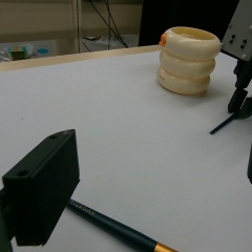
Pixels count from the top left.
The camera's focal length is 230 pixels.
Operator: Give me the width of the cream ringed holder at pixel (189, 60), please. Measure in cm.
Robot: About 9.9 cm, judging by the image.
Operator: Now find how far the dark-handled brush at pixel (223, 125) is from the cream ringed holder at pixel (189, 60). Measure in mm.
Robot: Around 119 mm, point to point.
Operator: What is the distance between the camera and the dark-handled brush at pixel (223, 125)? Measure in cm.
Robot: 34.9 cm or so.
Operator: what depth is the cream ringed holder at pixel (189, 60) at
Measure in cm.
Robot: About 37.2 cm from the camera.
